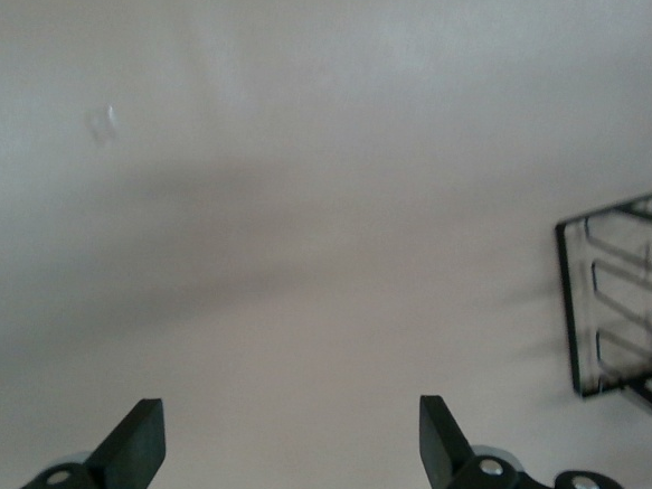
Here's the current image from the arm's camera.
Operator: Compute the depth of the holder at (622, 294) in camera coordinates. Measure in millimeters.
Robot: I'd estimate 488 millimeters.
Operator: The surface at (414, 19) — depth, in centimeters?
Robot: Somewhere near 38.4 centimeters.
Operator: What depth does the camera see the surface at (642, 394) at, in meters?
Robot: That's 0.499 meters.
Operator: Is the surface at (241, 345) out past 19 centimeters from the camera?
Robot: Yes.
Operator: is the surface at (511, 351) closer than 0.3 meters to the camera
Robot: No.
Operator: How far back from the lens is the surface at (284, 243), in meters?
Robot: The camera is 0.432 meters from the surface at (284, 243).
